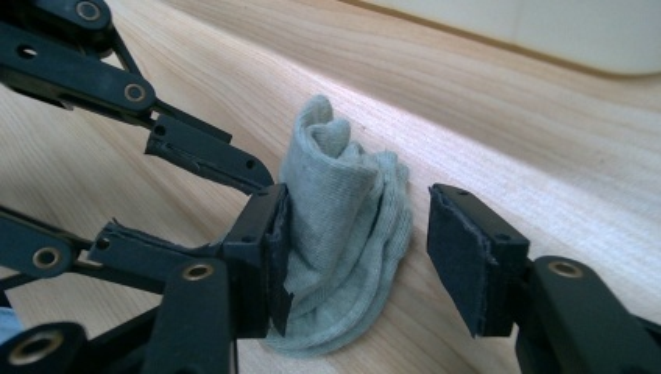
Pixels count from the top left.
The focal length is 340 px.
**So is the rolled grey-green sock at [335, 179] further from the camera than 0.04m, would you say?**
Yes.

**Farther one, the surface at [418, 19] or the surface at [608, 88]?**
The surface at [418, 19].

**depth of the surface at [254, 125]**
About 0.161m.

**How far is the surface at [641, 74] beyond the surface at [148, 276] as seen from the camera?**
About 0.022m.

